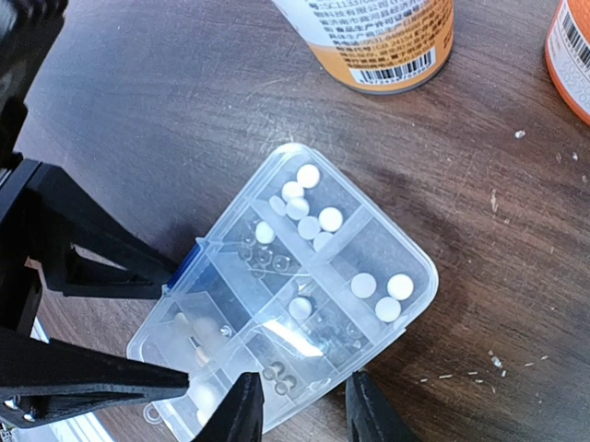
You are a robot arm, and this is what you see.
In the camera picture, the jaws need to travel toward the pill box at (269, 306) by going up.
The pill box at (269, 306) lies to the gripper's left.
